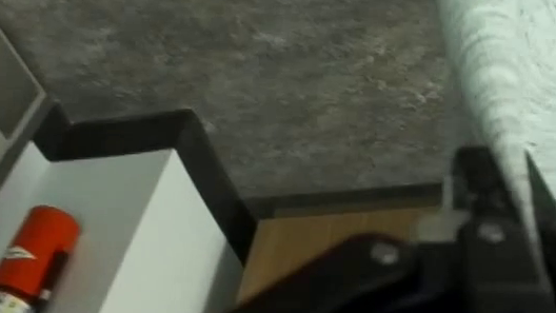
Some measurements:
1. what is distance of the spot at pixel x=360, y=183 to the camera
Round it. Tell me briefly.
Estimated at 2.3 m.
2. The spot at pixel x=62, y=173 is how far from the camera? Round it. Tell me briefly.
Depth: 2.3 m.
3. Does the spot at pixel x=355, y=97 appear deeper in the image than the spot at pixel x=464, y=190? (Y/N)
Y
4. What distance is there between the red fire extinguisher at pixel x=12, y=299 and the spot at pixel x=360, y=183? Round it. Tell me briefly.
Around 1.0 m.
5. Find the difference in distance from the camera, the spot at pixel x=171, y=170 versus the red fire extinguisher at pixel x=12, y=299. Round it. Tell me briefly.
Estimated 0.3 m.
